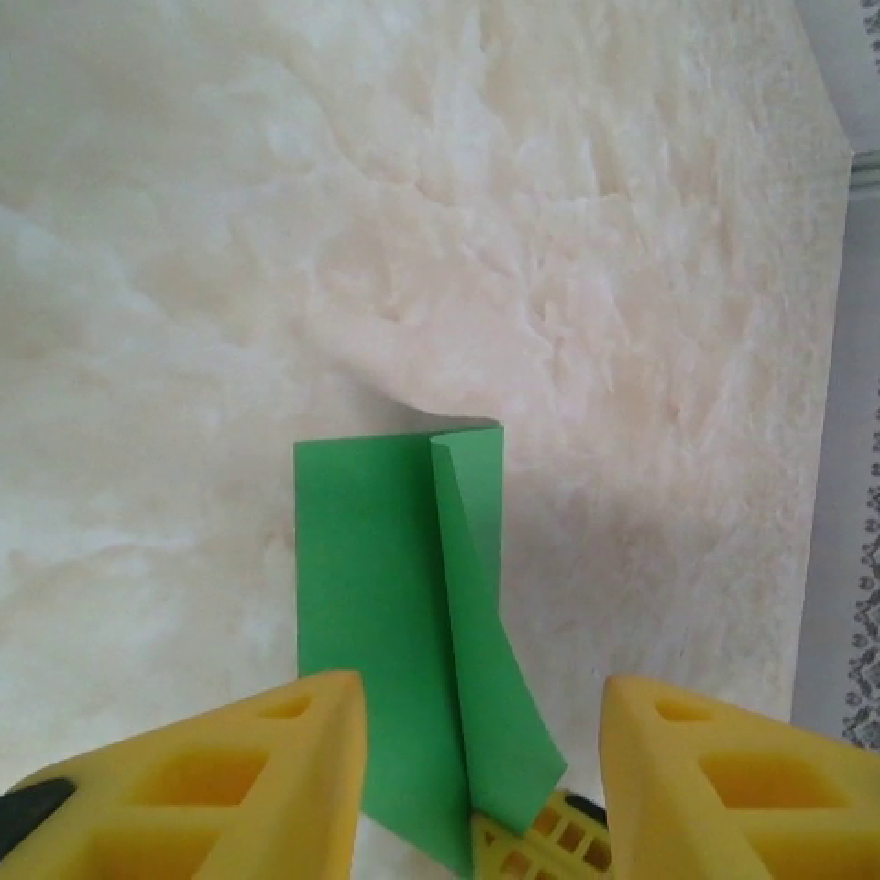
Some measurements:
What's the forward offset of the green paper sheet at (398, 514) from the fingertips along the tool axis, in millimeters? Approximately 134 mm.
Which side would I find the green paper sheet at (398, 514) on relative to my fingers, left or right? Left.
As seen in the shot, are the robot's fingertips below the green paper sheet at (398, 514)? Yes.
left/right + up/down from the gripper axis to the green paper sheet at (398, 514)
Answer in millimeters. 28 mm to the left / 52 mm down.
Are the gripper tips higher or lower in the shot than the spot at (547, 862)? Higher.
